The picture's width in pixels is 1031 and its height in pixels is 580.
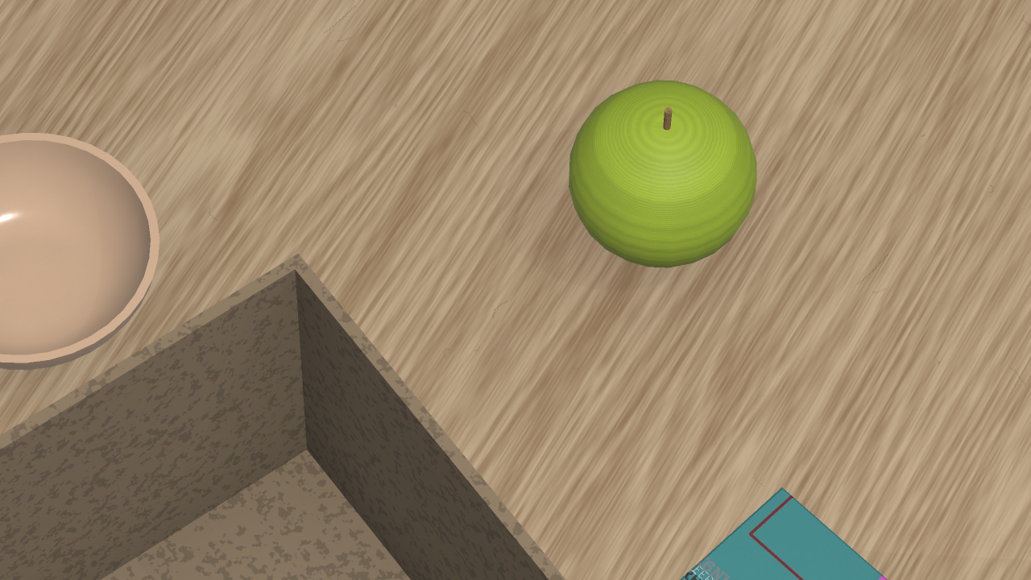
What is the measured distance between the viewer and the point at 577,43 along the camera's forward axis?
1.366m

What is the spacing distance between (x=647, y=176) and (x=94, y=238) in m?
0.192

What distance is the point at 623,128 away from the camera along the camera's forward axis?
4.205 ft

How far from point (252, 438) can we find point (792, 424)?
7.19 inches

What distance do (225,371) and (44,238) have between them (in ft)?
0.471

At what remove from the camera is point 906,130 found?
135.0 cm

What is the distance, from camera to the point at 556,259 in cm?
132.1

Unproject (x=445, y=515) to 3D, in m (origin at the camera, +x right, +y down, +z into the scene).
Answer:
(-0.022, 0.069, 1.182)

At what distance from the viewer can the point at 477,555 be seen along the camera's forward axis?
117.6cm

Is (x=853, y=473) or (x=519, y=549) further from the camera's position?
(x=853, y=473)

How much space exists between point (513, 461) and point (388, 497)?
0.069 meters

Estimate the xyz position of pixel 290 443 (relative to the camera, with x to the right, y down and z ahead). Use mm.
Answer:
(-74, 50, 1267)

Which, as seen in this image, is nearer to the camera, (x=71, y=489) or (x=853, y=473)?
(x=71, y=489)

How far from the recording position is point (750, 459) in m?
1.283

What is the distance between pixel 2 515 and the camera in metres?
1.177

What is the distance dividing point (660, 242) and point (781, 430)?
0.245 feet

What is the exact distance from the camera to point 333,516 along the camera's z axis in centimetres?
126.7

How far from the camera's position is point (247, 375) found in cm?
121.1

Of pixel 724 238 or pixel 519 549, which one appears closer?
pixel 519 549

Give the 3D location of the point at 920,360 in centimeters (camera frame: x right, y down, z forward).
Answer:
(13.6, 2.4, 130.3)

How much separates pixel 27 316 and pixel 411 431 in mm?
194
